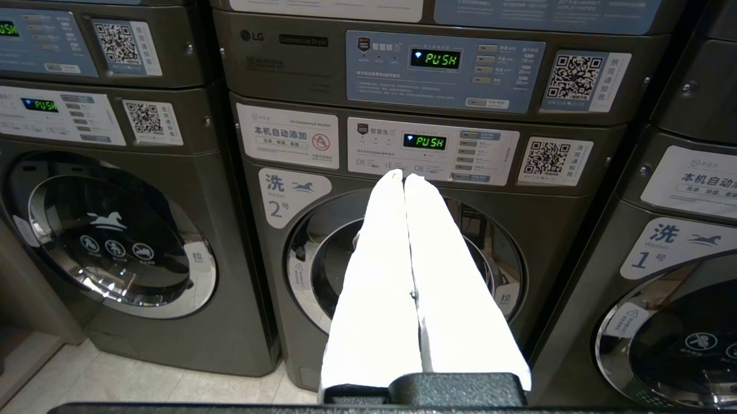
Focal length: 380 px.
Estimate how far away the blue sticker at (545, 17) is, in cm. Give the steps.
Actual span ≈ 28.2 cm
Edge pixels: (435, 17), (654, 17)
Span in pixels = 654 - 435 = 219 px
Distance from the camera = focal length * actual span / span in pixels = 380 * 28.2 / 219 = 48.9 cm
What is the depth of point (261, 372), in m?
1.227
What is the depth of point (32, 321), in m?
1.281
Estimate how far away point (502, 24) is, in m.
0.510
